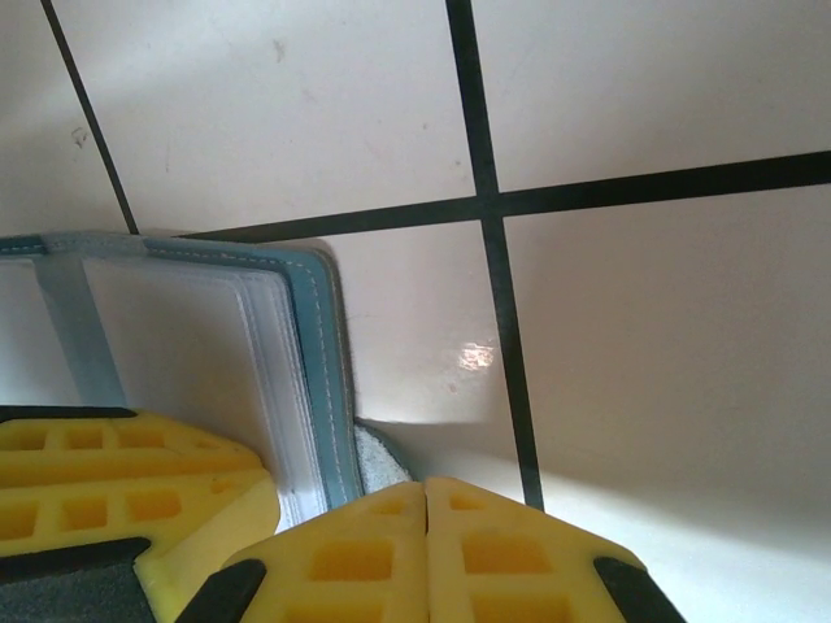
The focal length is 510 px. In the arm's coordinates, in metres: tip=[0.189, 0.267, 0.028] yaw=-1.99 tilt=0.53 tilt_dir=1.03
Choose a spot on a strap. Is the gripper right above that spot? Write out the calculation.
Strap: at (377, 461)
Where the gripper would land: (467, 452)
Gap right in the picture ~ -0.021 m
Gap up in the picture ~ -0.008 m
Picture right, in the arm's axes = (cos(yaw), sin(yaw)) = (cos(-1.99), sin(-1.99)) = (-0.407, -0.913)
Picture up, in the arm's axes = (-sin(yaw), cos(yaw)) = (0.913, -0.407)
Move = gap right * picture right + gap up * picture up = -0.021 * (-0.407, -0.913) + (-0.008) * (0.913, -0.407) = (0.001, 0.022) m
Target = tip + move = (0.189, 0.267) + (0.001, 0.022) = (0.190, 0.289) m
Length of the move = sqrt(0.001**2 + 0.022**2) = 0.022 m
Lined up (within 0.02 m)? 0.022 >= 0.02, so no
